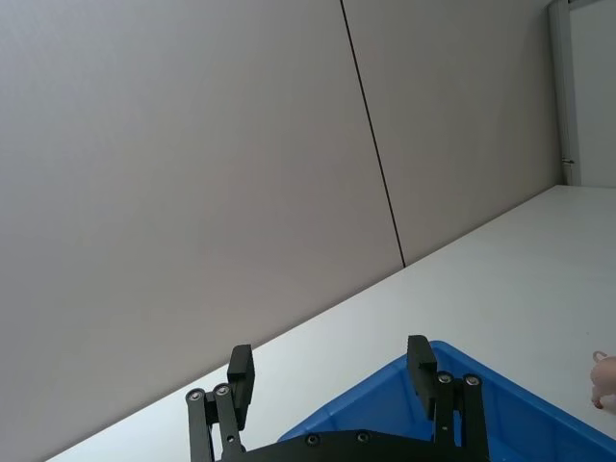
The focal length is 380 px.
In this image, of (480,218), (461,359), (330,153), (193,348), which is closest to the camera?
(461,359)

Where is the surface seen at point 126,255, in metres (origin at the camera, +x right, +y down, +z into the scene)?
(-0.221, 0.037, 0.457)

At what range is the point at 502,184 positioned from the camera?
0.738m

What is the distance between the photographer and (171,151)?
0.465 metres

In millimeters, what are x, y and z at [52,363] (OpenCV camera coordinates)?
(-297, 160, 434)

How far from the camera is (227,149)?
0.495 m

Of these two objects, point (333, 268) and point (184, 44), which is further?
point (333, 268)

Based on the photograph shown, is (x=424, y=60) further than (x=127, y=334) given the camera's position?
Yes

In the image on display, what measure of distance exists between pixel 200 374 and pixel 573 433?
42.9 centimetres

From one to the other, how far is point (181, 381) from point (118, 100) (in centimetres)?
36.4

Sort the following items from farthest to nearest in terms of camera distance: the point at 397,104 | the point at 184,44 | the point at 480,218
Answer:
1. the point at 480,218
2. the point at 397,104
3. the point at 184,44

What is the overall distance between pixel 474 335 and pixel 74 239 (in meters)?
0.479

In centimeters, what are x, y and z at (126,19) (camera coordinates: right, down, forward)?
(-20.7, -23.2, 42.4)

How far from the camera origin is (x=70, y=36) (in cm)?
40.4

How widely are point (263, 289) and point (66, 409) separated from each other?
275 mm

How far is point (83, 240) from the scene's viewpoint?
1.423 ft

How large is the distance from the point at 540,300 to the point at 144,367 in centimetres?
50.9

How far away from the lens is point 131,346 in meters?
0.472

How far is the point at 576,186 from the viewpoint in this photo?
2.558ft

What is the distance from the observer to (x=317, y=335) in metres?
0.533

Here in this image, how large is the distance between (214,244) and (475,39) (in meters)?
0.558

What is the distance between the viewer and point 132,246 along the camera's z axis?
0.458 metres

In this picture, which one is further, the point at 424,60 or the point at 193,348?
the point at 424,60
